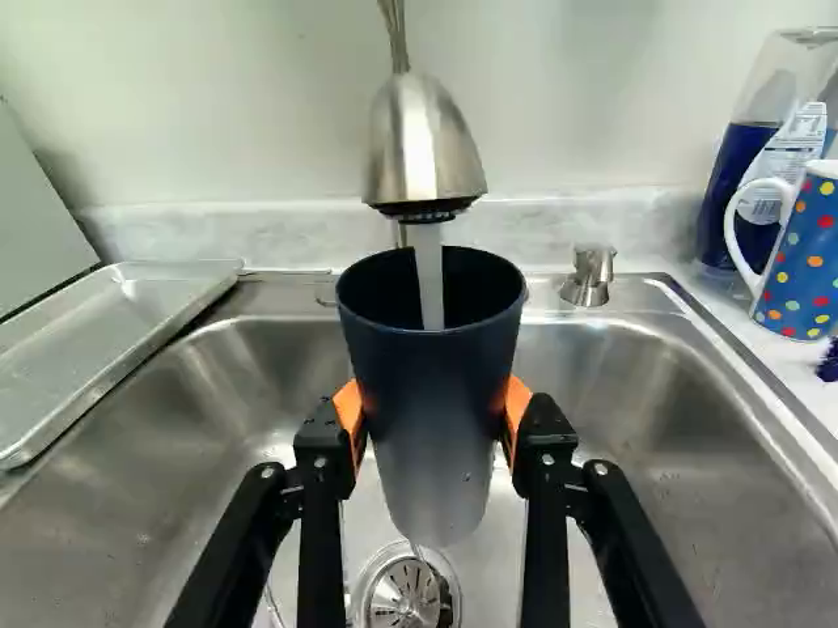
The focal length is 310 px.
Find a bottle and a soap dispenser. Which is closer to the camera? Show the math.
Bottle: at (736, 183), depth ≈ 30.0 cm
Soap dispenser: at (589, 275), depth ≈ 33.8 cm
Comparison: 30.0 < 33.8
Answer: bottle
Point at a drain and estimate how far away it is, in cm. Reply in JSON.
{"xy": [403, 595], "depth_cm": 32.5}
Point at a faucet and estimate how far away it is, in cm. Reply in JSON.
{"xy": [422, 138], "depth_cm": 11.9}
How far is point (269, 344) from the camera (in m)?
0.39
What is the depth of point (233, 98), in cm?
37.5
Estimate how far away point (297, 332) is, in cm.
37.6
